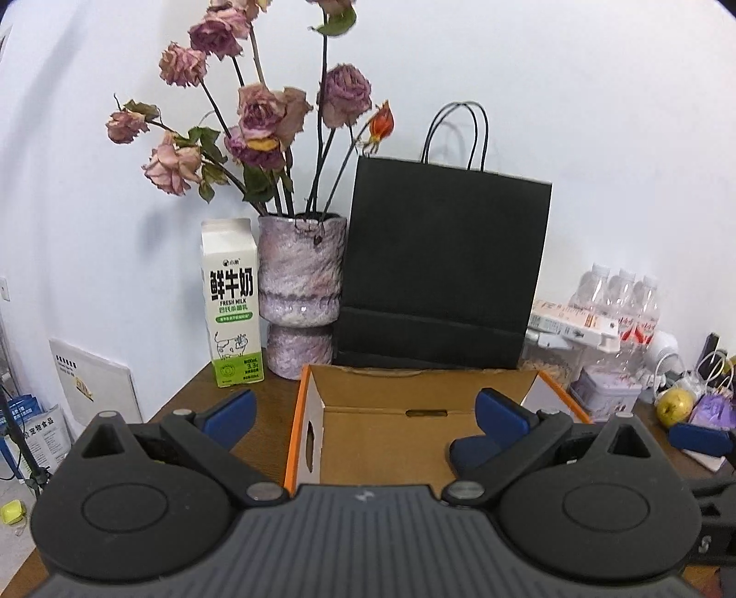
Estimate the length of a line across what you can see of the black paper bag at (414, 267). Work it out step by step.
Actual size ≈ 24.8 cm
Edge pixels: (344, 258), (535, 285)
Size in the image = √((535 - 344)² + (285 - 258)²) = 193 px
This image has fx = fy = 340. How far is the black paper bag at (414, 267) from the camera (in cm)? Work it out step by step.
Depth = focal length · actual size / size in the image = 340 · 24.8 / 193 = 43.7 cm
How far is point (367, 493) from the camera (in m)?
0.059
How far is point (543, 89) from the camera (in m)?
0.413
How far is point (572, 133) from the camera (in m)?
0.428
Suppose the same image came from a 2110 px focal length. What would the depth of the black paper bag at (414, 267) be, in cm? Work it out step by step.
Depth = focal length · actual size / size in the image = 2110 · 24.8 / 193 = 271.1 cm
